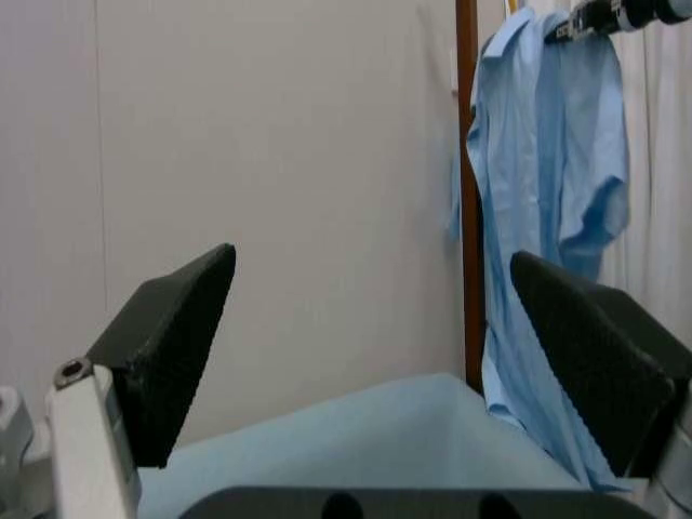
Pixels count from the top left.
Now determine: the spot at pixel column 298, row 456 or the spot at pixel column 20, row 35, which is farther from the camera?
(A) the spot at pixel column 20, row 35
(B) the spot at pixel column 298, row 456
(B) the spot at pixel column 298, row 456
Compare the depth of the spot at pixel column 170, row 67 and the spot at pixel column 285, row 302. Which is farther?
(A) the spot at pixel column 170, row 67
(B) the spot at pixel column 285, row 302
(B) the spot at pixel column 285, row 302
Give me the depth of the spot at pixel column 227, row 474.
(A) 0.52 m
(B) 0.24 m
(A) 0.52 m
From this vantage point, how far off is the spot at pixel column 322, row 210?
(A) 0.70 m
(B) 6.20 m
(C) 1.44 m
(D) 2.99 m
(A) 0.70 m
What's the range from the camera to the spot at pixel column 57, row 26?
(A) 2.10 m
(B) 0.46 m
(C) 0.98 m
(D) 0.22 m
(B) 0.46 m
Estimate the true distance between the spot at pixel column 322, row 210 and the spot at pixel column 227, row 474.
(A) 0.38 m
(B) 0.24 m
(A) 0.38 m
Please determine how far apart the spot at pixel column 20, row 35 and the spot at pixel column 298, row 456 are.
(A) 0.58 m
(B) 1.06 m
(A) 0.58 m
How far apart are the spot at pixel column 57, row 26 and the spot at pixel column 285, row 302 in real space, point to point?
(A) 0.44 m
(B) 0.28 m
(A) 0.44 m
